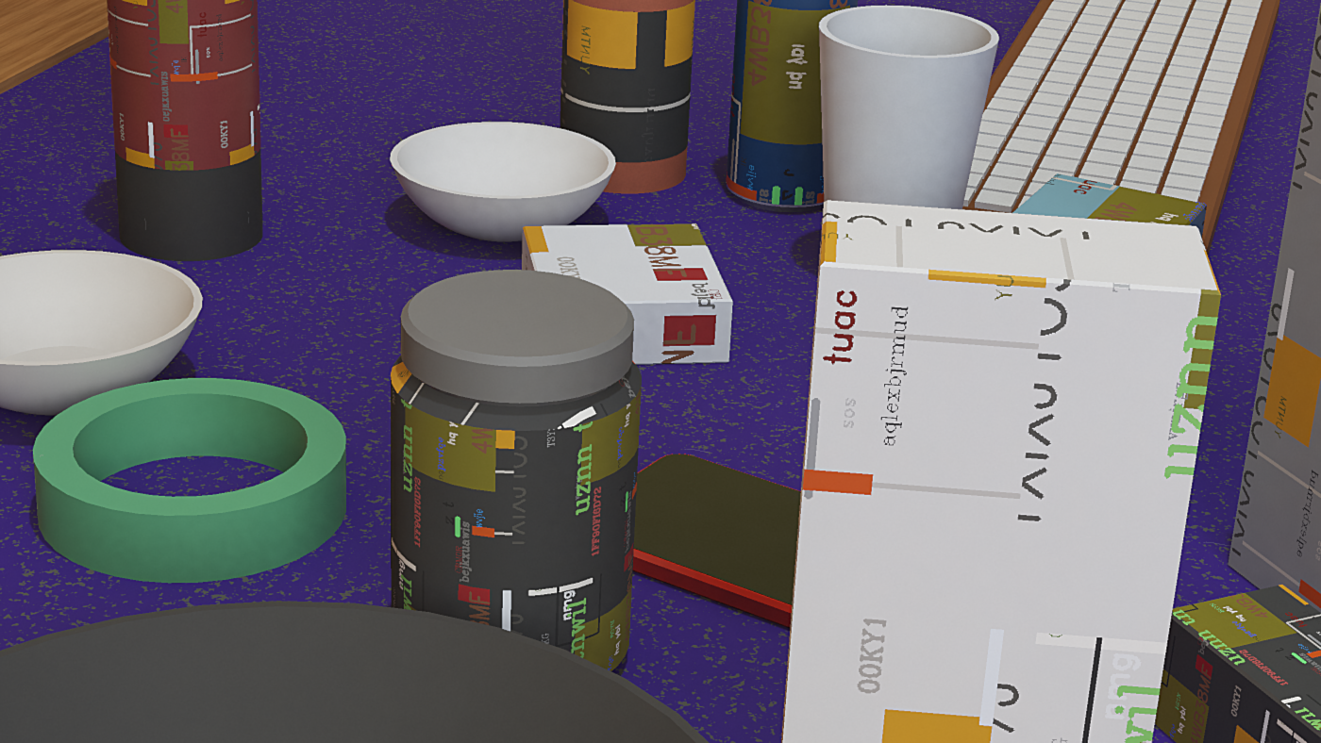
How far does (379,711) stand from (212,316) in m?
0.327

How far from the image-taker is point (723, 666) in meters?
0.723

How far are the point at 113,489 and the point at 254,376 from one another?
0.143 meters

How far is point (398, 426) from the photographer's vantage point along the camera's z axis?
2.217 feet

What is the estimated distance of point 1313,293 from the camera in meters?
0.735

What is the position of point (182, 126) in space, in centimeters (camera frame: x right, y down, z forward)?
(-19.3, -9.9, 96.7)

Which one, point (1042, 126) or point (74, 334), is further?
point (1042, 126)

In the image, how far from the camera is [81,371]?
824mm

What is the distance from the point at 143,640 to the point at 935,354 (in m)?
0.243

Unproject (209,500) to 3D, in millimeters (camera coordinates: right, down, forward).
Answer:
(-142, 40, 753)

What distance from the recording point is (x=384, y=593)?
29.65 inches

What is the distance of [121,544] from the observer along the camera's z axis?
0.749 meters

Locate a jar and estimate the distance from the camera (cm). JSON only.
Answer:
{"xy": [517, 458], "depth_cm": 65.7}

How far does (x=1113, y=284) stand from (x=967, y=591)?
8.2 cm

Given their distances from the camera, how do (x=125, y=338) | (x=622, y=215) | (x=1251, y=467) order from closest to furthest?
1. (x=1251, y=467)
2. (x=125, y=338)
3. (x=622, y=215)

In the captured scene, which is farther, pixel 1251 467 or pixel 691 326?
pixel 691 326

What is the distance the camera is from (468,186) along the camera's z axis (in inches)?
42.01

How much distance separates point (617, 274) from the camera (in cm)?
93.0
